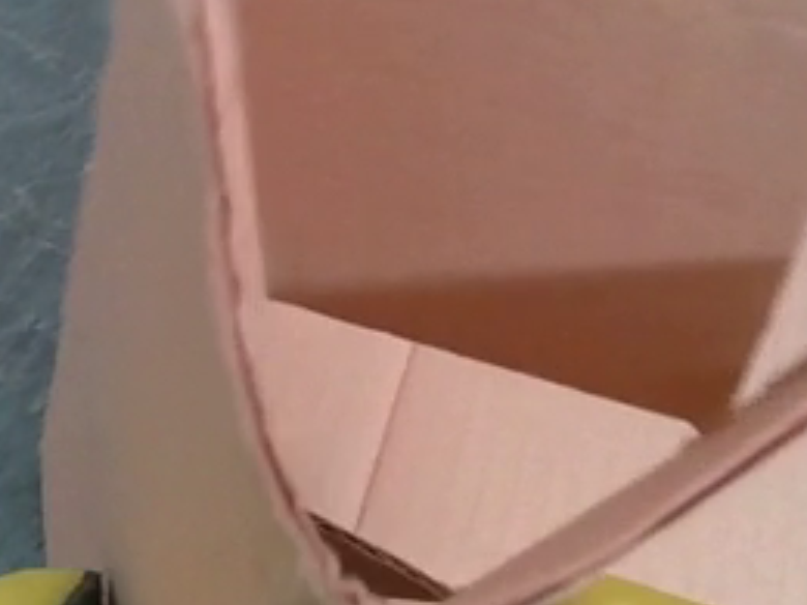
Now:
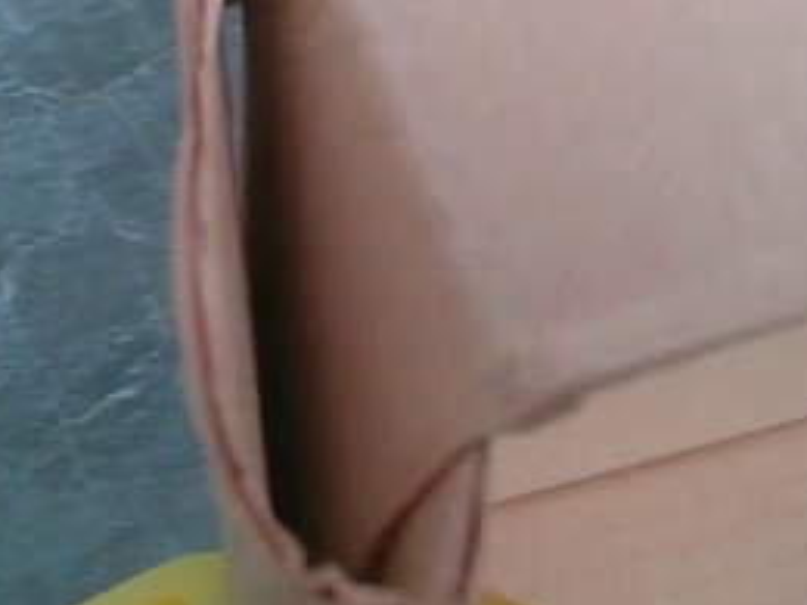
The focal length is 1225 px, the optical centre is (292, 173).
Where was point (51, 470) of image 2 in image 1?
out of view
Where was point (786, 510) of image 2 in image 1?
hidden
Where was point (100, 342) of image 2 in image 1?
out of view
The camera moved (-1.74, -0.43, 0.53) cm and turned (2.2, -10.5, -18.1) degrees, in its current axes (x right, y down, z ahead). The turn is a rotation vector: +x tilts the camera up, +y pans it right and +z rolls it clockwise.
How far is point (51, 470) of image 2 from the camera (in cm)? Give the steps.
Same point in image 1: out of view, so can't triangulate
Depth ≈ 14.2 cm
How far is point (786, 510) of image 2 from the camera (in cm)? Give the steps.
Same point in image 1: hidden, so can't triangulate
Depth ≈ 13.1 cm
